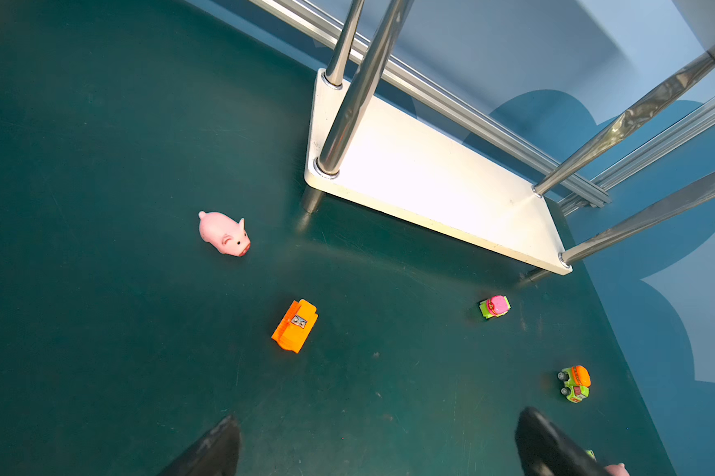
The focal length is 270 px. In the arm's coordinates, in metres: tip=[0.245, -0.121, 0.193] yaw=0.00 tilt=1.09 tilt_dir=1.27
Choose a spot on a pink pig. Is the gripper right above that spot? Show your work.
Pink pig: at (223, 233)
Where the gripper would land: (266, 439)
Error right in the picture ≈ -0.074 m
Error up in the picture ≈ 0.155 m
Picture right, in the arm's axes = (cos(yaw), sin(yaw)) = (cos(0.00), sin(0.00)) = (1.000, 0.000)
Picture up, in the arm's axes = (-sin(yaw), cos(yaw)) = (0.000, 1.000)
Move = error right × picture right + error up × picture up = -0.074 × (1.000, 0.000) + 0.155 × (0.000, 1.000) = (-0.074, 0.155) m
Target = tip + move = (0.245, -0.121) + (-0.074, 0.155) = (0.171, 0.034) m
Length of the move = √((-0.074)² + 0.155²) = 0.172 m
Lined up (within 0.02 m)? 0.172 ≥ 0.02, so no
